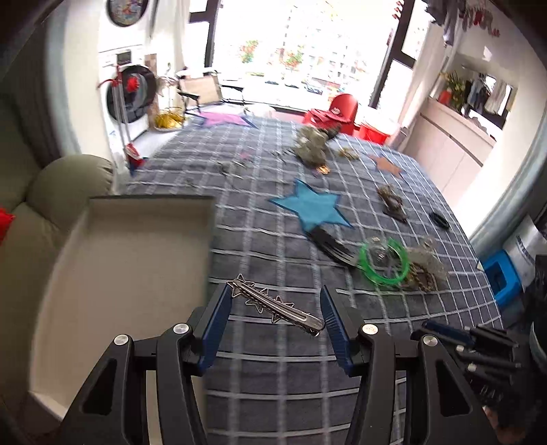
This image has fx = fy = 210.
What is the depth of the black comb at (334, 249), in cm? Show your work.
True size ≈ 8.0 cm
Edge pixels: (309, 230), (356, 267)
Size in the image = √((356 - 309)² + (267 - 230)²) = 60 px
Depth = focal length × true size / size in the image = 210 × 8.0 / 60 = 28.0 cm
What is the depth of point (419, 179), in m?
0.514
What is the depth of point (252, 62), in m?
1.559
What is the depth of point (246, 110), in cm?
148.7
